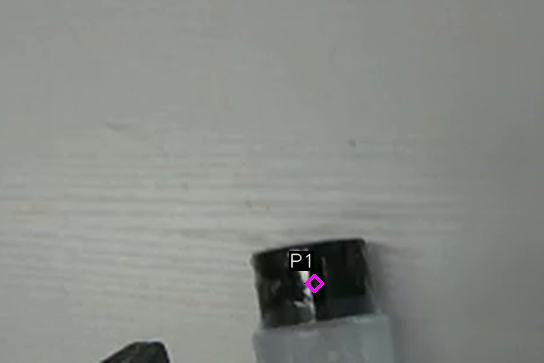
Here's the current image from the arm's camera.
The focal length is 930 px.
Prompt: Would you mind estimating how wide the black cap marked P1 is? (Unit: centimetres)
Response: 1.9 centimeters

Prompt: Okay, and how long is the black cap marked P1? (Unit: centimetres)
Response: 2.9 centimeters

